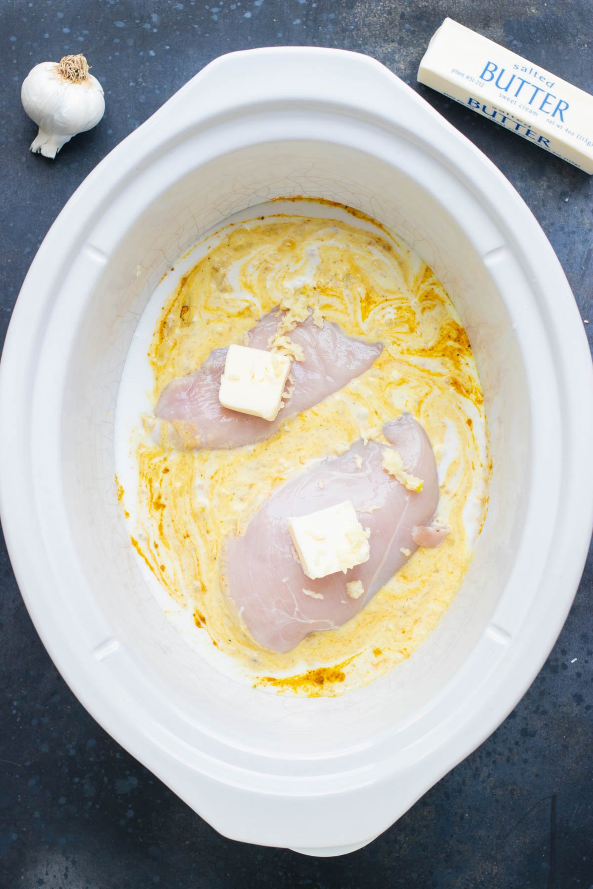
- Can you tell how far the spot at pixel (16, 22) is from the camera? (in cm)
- around 45 cm
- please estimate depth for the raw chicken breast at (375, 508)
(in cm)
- around 44 cm
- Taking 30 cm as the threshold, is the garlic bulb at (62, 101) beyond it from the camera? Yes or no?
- yes
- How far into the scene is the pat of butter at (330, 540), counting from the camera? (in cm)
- around 42 cm
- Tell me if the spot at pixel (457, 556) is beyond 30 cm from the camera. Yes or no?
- yes
